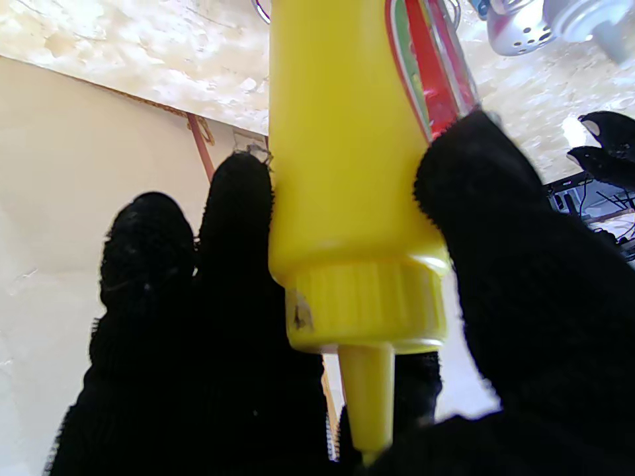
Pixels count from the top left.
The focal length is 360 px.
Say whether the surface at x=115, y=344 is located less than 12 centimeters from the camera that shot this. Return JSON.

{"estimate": true}

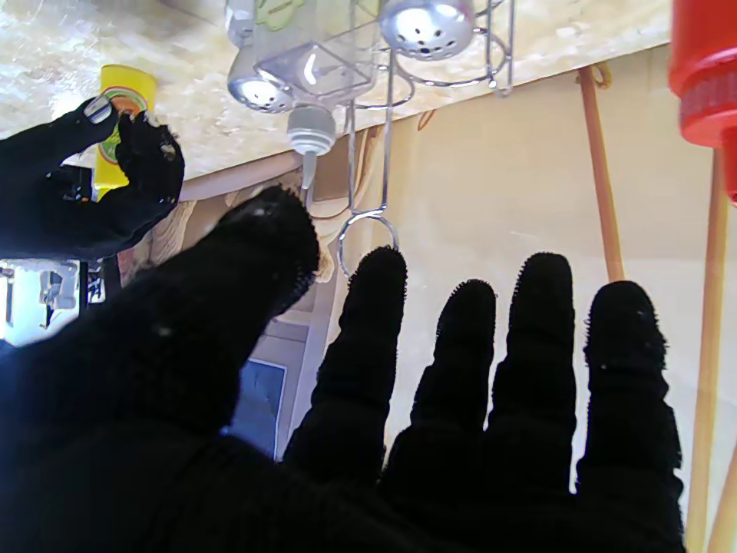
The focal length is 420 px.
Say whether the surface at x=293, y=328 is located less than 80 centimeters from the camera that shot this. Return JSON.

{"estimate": true}

